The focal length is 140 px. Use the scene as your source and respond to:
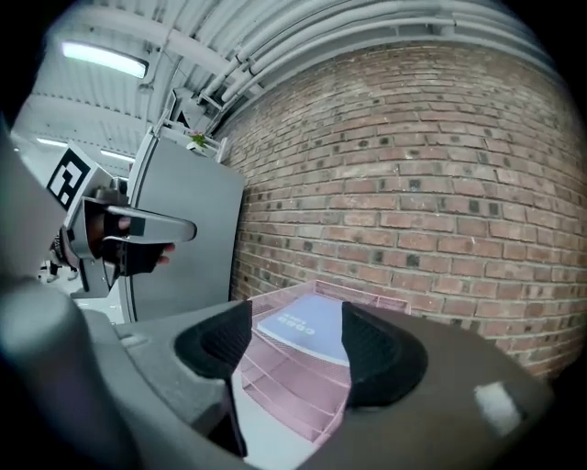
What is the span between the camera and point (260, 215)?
28.79 inches

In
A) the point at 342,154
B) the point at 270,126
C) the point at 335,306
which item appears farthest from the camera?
the point at 270,126

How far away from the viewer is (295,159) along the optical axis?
24.85 inches

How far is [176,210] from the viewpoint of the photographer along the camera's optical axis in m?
0.480

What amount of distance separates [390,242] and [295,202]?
1.321 ft

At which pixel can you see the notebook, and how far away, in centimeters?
(310, 330), 24.3 centimeters

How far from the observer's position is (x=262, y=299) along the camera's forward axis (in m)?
0.297

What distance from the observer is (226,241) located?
69.8 centimetres

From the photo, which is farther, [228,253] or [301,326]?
[228,253]

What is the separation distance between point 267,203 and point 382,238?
55.9 centimetres

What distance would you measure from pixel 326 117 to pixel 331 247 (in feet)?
2.030

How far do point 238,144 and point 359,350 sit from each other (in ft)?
4.609

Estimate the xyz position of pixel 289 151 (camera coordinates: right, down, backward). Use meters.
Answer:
(-0.024, -0.441, -0.664)

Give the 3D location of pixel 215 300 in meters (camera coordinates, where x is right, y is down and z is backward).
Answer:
(-0.431, 0.354, -0.660)

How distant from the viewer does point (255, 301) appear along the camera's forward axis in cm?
27.9

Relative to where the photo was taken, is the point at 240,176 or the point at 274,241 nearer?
the point at 274,241

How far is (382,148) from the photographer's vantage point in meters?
0.401

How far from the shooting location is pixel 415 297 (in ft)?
1.015
